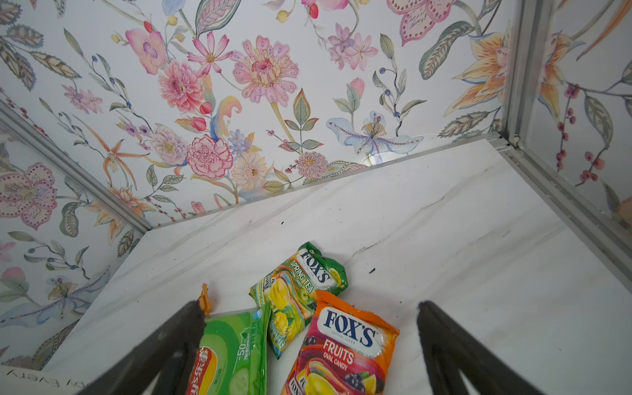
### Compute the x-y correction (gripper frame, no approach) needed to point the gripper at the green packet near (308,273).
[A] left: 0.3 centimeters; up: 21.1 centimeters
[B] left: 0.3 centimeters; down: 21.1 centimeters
[B] left: 0.3 centimeters; down: 21.1 centimeters

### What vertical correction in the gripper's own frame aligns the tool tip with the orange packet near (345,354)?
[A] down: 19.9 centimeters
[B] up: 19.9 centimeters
[A] down: 19.9 centimeters

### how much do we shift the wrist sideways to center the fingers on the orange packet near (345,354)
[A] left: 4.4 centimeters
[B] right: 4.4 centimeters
[B] right: 4.4 centimeters

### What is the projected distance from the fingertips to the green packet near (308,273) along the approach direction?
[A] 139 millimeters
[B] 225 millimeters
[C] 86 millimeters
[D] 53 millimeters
[B] 225 millimeters

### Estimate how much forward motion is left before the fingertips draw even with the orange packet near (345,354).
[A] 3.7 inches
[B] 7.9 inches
[A] 3.7 inches

